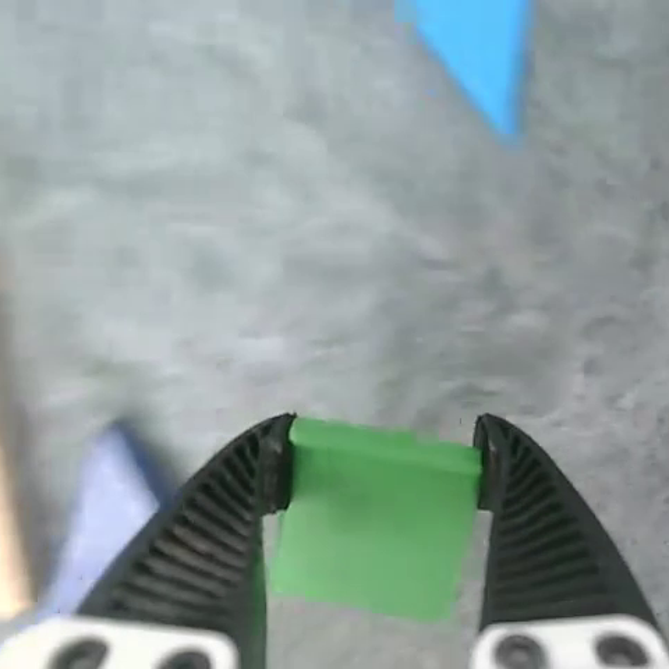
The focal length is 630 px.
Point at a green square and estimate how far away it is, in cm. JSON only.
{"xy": [377, 521], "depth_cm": 12.1}
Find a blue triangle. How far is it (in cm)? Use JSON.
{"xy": [475, 35], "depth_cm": 12.8}
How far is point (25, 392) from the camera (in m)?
0.156
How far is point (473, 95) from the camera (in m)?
0.135
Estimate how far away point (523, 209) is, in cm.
14.4
